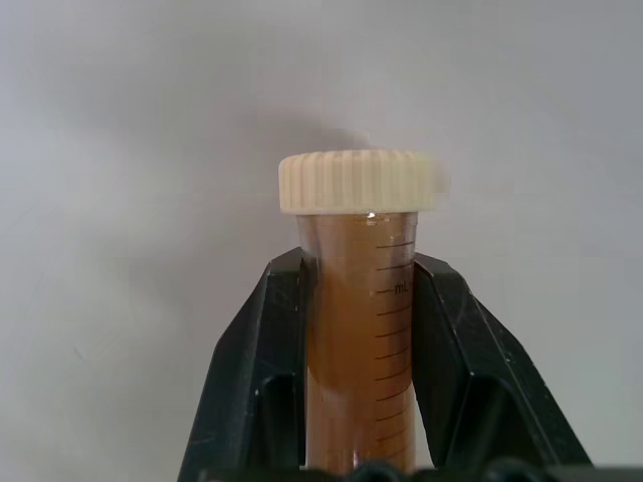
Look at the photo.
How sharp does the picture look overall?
Somewhat soft and slightly blurry.
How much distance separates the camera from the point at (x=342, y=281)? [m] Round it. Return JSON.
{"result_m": 0.08}
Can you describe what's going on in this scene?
Two black gripper fingers are on either side of an orange-brown tube with a ridged cream cap and dark graduation marks. Behind it is a plain, pale grey surface with a soft shadow.
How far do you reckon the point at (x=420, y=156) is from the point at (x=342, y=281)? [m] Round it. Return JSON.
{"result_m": 0.03}
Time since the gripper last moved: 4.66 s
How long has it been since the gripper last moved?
It has been 4.66 s since the gripper last moved.
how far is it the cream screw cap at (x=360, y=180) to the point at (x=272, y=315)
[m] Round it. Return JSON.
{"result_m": 0.03}
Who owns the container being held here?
I can't tell from the photo who owns it.
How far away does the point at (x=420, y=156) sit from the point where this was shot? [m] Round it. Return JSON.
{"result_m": 0.08}
